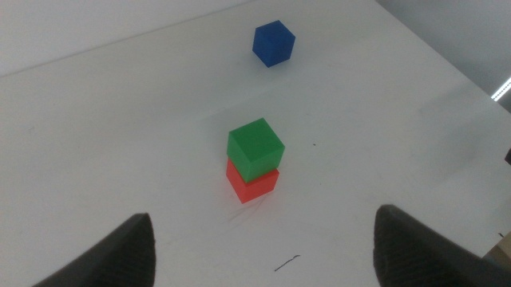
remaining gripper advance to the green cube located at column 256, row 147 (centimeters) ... 30
